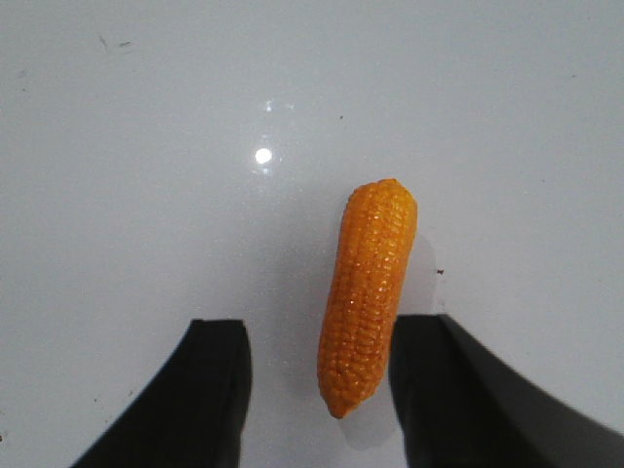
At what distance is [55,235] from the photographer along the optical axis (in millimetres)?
348

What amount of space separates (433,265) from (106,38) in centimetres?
32.8

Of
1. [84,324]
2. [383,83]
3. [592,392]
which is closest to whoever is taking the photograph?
[592,392]

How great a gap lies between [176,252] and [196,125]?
10.1 centimetres

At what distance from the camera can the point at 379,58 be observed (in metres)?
0.366

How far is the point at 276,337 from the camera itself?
0.302 m

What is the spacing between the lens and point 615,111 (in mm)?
324

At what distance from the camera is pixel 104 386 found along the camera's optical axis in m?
0.306

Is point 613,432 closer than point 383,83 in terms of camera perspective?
Yes

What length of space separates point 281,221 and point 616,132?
23.0 centimetres

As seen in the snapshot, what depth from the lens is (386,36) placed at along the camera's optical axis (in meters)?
0.372

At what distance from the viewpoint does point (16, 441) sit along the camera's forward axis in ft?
0.988

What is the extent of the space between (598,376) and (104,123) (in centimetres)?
37.6

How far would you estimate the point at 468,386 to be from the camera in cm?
8.7

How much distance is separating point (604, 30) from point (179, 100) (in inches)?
12.53

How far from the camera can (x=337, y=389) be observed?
0.249 metres

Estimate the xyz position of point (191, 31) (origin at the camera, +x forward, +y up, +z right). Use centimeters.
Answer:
(40.1, 15.8, -9.7)

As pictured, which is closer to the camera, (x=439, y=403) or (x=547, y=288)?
(x=439, y=403)

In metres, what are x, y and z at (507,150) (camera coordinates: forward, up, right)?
(0.325, 0.049, 0.134)

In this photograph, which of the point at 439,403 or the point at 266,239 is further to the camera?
the point at 266,239

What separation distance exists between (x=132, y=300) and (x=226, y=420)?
0.263 m

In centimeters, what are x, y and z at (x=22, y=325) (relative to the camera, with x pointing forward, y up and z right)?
(32.7, -6.9, -19.3)

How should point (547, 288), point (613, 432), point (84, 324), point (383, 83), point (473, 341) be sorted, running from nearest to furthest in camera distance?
point (613, 432) → point (473, 341) → point (547, 288) → point (84, 324) → point (383, 83)
